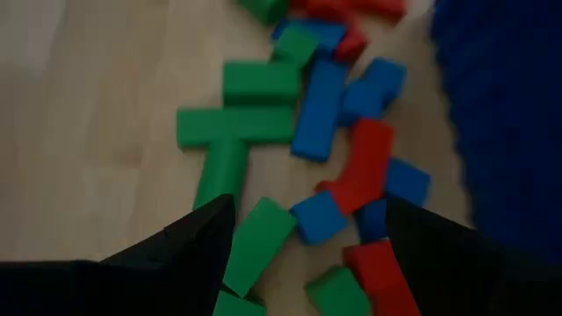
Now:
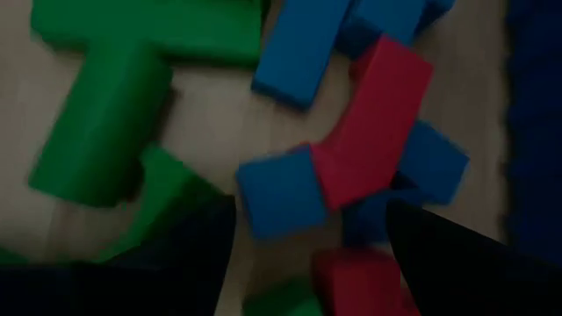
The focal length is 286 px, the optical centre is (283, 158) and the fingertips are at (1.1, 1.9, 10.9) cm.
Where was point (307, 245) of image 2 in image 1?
[339, 245]
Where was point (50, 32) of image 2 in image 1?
[186, 141]
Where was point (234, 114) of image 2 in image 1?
[283, 170]
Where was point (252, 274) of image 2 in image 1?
[307, 268]
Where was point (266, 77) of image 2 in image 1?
[299, 147]
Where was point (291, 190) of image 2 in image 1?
[324, 209]
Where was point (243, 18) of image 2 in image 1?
[281, 117]
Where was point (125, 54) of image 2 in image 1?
[229, 146]
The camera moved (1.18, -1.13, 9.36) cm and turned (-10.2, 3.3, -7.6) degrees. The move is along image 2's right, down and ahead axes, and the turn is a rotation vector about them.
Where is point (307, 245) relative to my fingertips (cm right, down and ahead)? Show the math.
Same point in image 1: (339, 245)
Lens distortion: small
With the camera's turn undone = (339, 245) rotated by (10.2, -3.3, 7.6) degrees = (312, 197)
Disparity in y = 197 - 245 = -48 px
Pixels from centre = 197 - 158 = 39 px
Depth = (focal length * move down - pixels from centre * move ahead) / disparity = (286 * (-1.13) - 39 * 9.36) / (-48) = (-323.18 - 365.04) / (-48) = -688.22 / (-48) = 14.3 cm
Right of the camera = (x - centre x) * depth / focal length = (307 - 283) * 14.3 / 286 = 1.2 cm
Down from the camera = (y - centre y) * depth / focal length = (245 - 158) * 14.3 / 286 = 4.4 cm
From the fingertips = (right, down, depth) - fingertips = (1.2, 4.4, 14.3) - (1.1, 1.9, 10.9) = (0.1, 2.5, 3.4) cm
Is that point where the fingertips would close? no
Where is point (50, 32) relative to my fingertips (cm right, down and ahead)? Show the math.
Same point in image 1: (186, 141)
Lens distortion: small
With the camera's turn undone = (186, 141) rotated by (10.2, -3.3, 7.6) degrees = (171, 73)
Disparity in x = 171 - 50 = 121 px
Pixels from centre = 171 - 283 = -112 px
Depth = (focal length * move right - pixels from centre * move ahead) / disparity = (286 * 1.18 - (-112) * 9.36) / 121 = (337.48 - (-1048.32)) / 121 = 1385.8 / 121 = 11.5 cm
Right of the camera: about -9.5 cm
Down from the camera: about -5.2 cm
From the fingertips = (right, down, depth) - fingertips = (-9.5, -5.2, 11.5) - (1.1, 1.9, 10.9) = (-10.6, -7.1, 0.6) cm
Is that point where the fingertips would close? no
